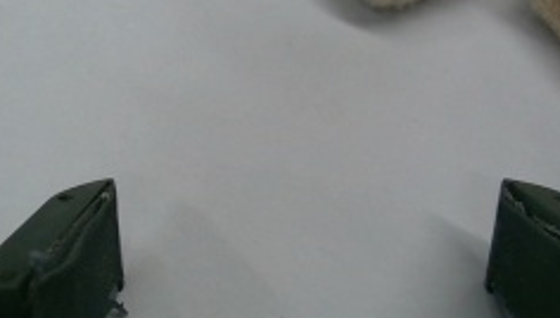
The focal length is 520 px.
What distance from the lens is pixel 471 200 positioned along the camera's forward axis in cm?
11.6

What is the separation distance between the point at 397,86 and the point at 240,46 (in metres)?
0.04

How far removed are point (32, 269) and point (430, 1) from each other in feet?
0.42

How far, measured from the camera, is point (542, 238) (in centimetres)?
7.7

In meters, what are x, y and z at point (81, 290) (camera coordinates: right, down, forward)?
(-0.028, 0.019, 0.071)

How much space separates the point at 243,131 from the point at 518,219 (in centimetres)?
6.4

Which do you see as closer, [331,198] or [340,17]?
[331,198]

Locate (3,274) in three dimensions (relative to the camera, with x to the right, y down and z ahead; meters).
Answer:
(-0.033, 0.014, 0.060)

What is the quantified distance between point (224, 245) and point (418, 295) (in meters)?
0.04

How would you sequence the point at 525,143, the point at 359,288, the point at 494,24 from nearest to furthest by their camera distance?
the point at 359,288 < the point at 525,143 < the point at 494,24

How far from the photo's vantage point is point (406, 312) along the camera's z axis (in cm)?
10.2

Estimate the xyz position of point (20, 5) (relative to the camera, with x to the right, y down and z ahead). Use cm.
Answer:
(-7.3, -4.3, 14.4)

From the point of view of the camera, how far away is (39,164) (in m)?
0.12

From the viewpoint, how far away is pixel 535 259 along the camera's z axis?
79 millimetres

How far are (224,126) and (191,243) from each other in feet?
0.10

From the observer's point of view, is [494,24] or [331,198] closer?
[331,198]

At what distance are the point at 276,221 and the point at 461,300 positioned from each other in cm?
4.1

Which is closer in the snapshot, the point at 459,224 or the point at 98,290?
the point at 98,290

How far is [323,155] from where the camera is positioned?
0.12 m

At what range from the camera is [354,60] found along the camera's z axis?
137mm

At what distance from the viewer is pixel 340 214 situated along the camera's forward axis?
113 millimetres

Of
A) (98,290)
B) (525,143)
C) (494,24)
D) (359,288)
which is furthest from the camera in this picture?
(494,24)

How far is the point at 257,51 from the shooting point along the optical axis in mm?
137
